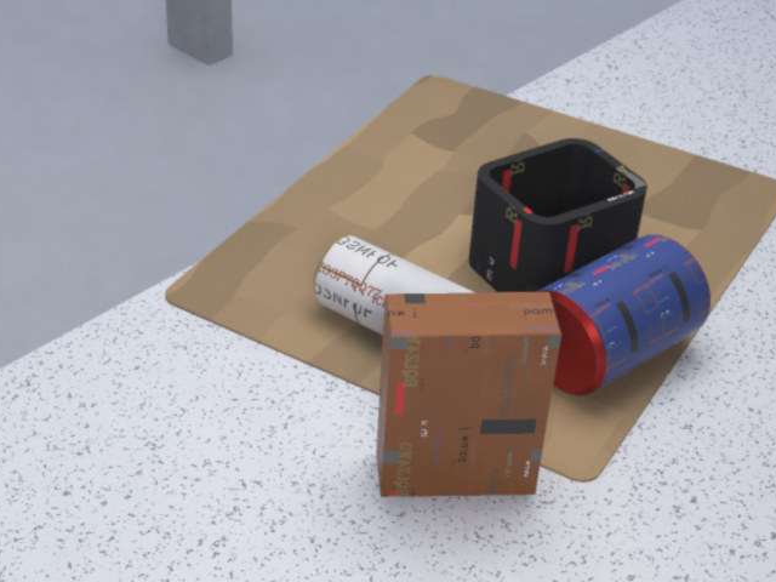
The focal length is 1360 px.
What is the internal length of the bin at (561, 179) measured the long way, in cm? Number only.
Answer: 8.6
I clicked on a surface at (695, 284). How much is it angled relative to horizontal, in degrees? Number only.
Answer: 51
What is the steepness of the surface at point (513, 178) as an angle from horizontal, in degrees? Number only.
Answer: 90
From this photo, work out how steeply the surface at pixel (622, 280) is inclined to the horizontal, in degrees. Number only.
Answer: 11
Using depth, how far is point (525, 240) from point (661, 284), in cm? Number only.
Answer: 9.9
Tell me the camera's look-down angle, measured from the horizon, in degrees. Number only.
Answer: 38
